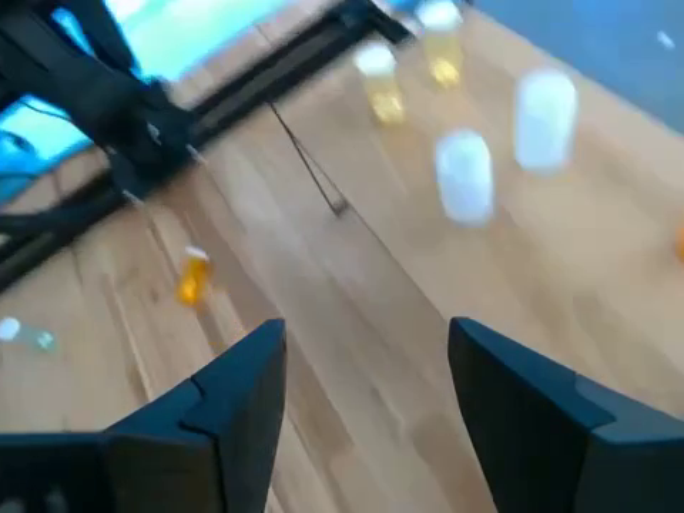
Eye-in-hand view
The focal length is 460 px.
From the end effector fingertips to the white bottle @ (462, 151) it is twenty centimetres.
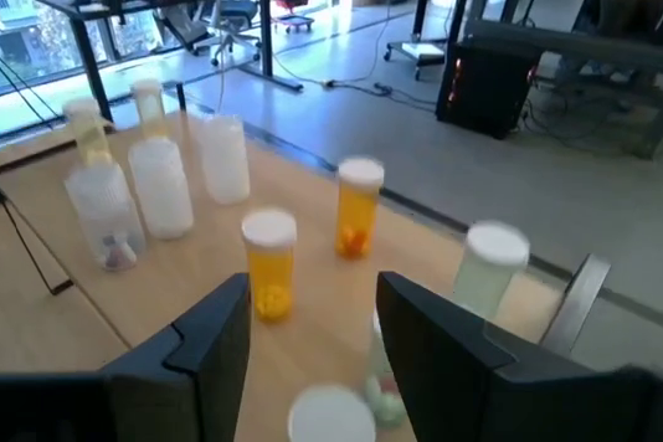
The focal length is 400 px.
From the end effector fingertips to the white cap @ (330, 416) it is four centimetres.
